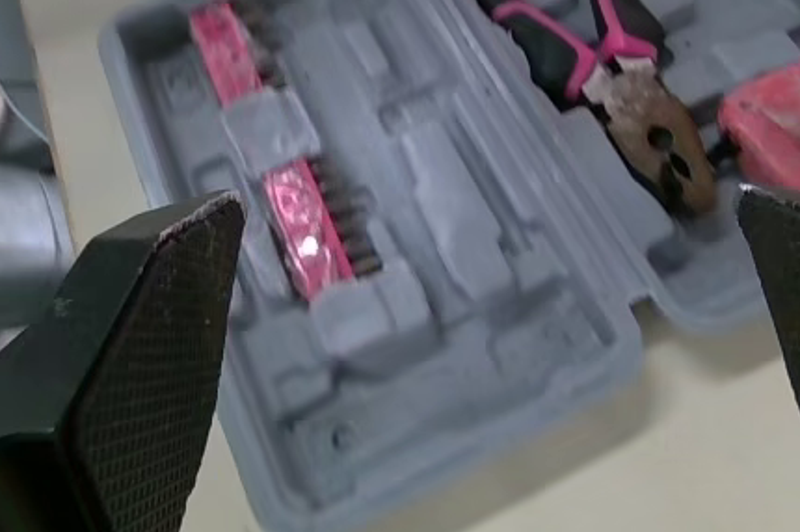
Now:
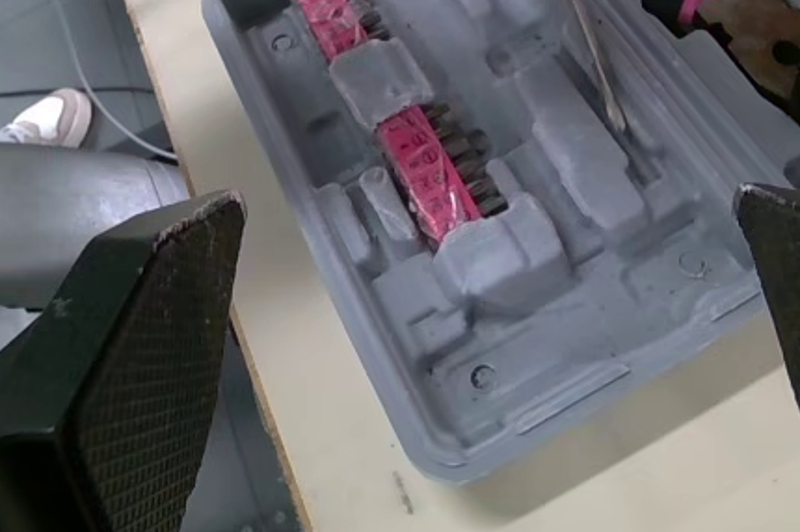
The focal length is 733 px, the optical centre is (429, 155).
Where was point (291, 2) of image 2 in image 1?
[190, 42]
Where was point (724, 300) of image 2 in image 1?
[579, 376]
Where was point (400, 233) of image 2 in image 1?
[274, 288]
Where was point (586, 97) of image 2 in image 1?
[468, 165]
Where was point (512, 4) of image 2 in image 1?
[409, 64]
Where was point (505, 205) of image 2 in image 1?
[379, 266]
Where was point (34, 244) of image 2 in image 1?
out of view
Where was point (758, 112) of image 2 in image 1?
[628, 193]
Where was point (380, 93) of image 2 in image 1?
[268, 143]
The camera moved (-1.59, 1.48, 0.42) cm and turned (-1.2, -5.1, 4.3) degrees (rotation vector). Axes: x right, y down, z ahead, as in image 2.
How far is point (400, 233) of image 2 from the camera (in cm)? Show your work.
Match in image 1: (274, 288)
Lens distortion: small
With the camera's turn undone = (274, 288) rotated by (1.2, 5.1, -4.3) degrees = (351, 279)
Shift in x = 351 − 400 = -49 px
Pixels from centre = 351 − 429 = -78 px
Depth = (focal length × move right − pixels from centre × move ahead) / shift = (733 × (-1.59) − (-78) × 0.42) / (-49) = (-1165.47 − (-32.76)) / (-49) = -1132.71 / (-49) = 23.1 cm
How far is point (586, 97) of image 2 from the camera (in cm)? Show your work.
Match in image 1: (468, 165)
Lens distortion: small
With the camera's turn undone = (468, 165) rotated by (1.2, 5.1, -4.3) degrees = (534, 144)
Shift in x = 534 − 586 = -52 px
Pixels from centre = 534 − 429 = 105 px
Depth = (focal length × move right − pixels from centre × move ahead) / shift = (733 × (-1.59) − 105 × 0.42) / (-52) = (-1165.47 − 44.1) / (-52) = -1209.57 / (-52) = 23.3 cm
